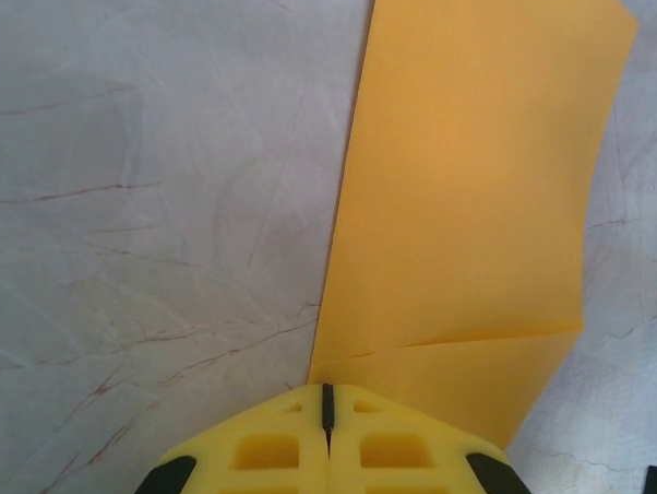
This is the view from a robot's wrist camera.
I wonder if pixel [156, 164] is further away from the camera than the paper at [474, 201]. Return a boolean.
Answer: false
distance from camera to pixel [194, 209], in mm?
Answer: The depth is 71 mm.
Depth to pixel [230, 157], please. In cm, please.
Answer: It's roughly 7.3 cm from the lens.
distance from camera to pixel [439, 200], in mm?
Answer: Roughly 102 mm from the viewpoint.
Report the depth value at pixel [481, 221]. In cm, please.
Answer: Estimated at 11.3 cm.
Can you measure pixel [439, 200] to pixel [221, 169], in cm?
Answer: Looks like 5.4 cm.
